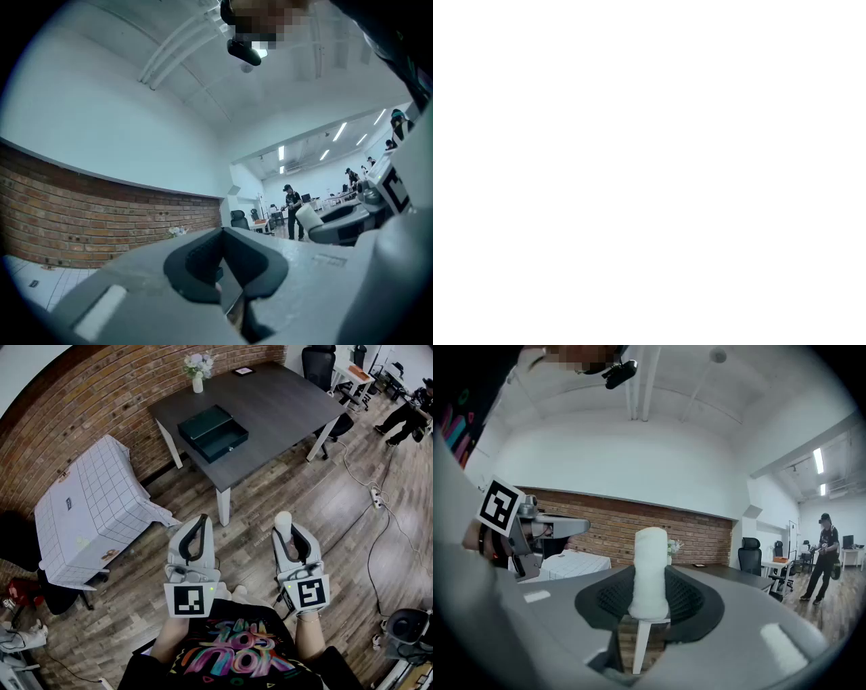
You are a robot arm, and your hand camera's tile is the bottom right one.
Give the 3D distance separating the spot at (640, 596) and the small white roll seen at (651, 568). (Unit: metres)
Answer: 0.031 m
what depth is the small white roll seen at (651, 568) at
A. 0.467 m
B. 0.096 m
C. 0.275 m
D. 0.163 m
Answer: B.
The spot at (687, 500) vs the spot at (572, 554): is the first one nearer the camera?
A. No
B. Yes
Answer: A.
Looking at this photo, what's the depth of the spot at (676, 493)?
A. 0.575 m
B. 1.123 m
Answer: B.
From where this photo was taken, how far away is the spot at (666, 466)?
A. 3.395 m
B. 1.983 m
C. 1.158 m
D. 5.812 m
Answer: C.
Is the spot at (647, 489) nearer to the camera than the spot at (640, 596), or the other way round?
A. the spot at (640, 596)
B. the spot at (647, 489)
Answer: A.
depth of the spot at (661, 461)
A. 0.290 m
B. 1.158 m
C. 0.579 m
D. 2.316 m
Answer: B.
